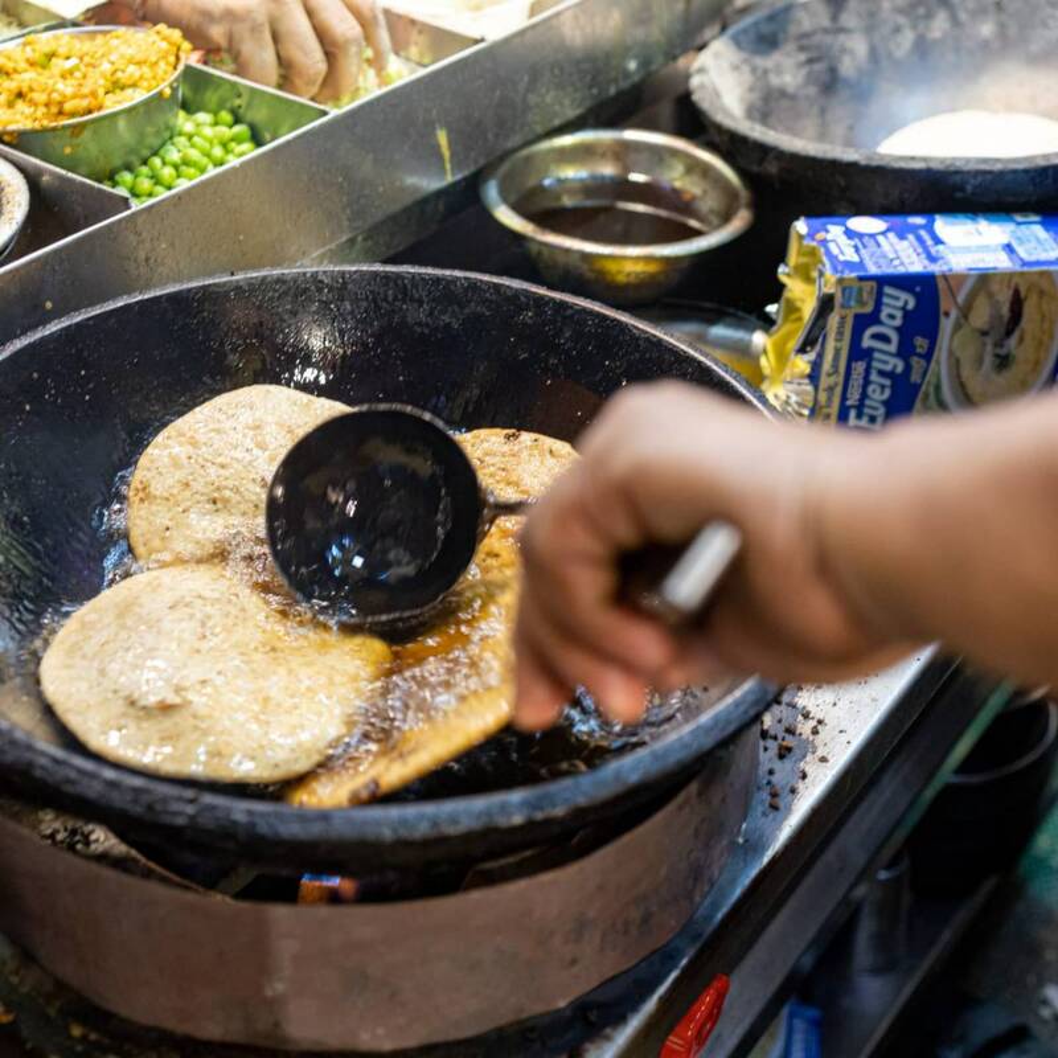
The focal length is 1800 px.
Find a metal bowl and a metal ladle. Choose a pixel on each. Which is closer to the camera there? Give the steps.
Metal bowl: at (616, 169), depth ~ 112.3 cm
Metal ladle: at (421, 524), depth ~ 70.2 cm
Depths: 70.2 < 112.3
Closer: metal ladle
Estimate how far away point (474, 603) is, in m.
0.685
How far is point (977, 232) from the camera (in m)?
0.915
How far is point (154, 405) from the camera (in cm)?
77.2
